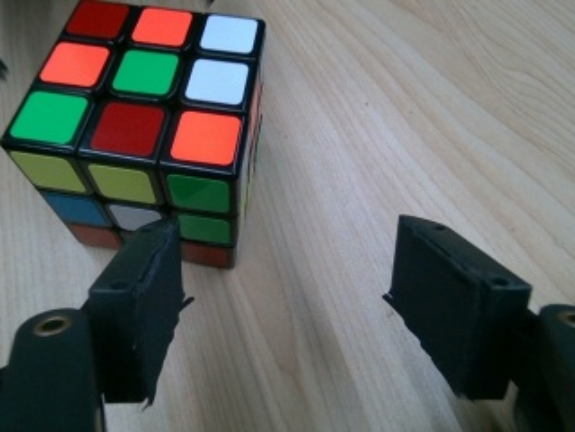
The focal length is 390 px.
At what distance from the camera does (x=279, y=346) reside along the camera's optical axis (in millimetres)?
125

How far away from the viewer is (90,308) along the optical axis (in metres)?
0.061

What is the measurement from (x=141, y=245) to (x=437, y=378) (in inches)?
4.02

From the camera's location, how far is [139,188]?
0.080 metres

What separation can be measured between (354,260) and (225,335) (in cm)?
5.3

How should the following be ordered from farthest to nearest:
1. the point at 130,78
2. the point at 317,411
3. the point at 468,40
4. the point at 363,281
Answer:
the point at 468,40
the point at 363,281
the point at 317,411
the point at 130,78

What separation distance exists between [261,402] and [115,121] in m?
0.089

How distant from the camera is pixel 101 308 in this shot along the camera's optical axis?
0.201ft

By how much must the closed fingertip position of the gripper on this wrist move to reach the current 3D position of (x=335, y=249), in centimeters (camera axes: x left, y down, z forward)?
(-1.8, 0.6, 3.1)

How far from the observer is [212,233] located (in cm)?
9.4

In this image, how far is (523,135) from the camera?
0.181 metres

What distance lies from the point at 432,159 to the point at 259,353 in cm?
10.7

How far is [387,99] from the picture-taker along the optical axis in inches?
7.19

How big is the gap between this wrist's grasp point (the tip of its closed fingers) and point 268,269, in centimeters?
2.8

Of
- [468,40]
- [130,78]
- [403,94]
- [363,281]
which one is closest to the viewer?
[130,78]

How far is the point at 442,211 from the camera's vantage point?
0.515ft

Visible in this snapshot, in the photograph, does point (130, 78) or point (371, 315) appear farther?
point (371, 315)

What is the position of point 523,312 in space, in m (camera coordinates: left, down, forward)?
(-0.040, 0.016, 0.070)

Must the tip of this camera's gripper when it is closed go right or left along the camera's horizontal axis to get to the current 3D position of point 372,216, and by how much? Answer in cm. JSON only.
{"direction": "right", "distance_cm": 3.3}

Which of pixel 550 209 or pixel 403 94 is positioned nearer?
pixel 550 209

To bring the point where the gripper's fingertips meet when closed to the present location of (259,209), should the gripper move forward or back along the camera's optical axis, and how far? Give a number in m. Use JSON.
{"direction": "forward", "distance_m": 0.035}

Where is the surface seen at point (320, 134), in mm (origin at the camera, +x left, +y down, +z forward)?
(-14, -35, 169)

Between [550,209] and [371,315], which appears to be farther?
[550,209]

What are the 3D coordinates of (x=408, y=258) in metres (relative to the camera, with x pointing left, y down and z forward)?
(-0.028, 0.010, 0.093)

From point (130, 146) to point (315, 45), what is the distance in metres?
0.148

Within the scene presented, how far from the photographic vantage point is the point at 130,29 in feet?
0.285

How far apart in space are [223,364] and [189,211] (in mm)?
58
